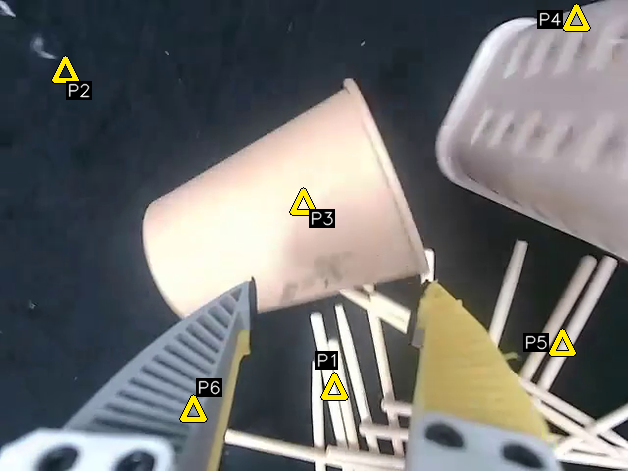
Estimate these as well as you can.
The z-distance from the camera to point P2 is 7.3 inches.
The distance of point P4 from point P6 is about 6.1 inches.
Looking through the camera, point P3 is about 5.8 inches away.
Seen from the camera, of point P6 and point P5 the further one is point P5.
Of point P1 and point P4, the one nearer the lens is point P4.
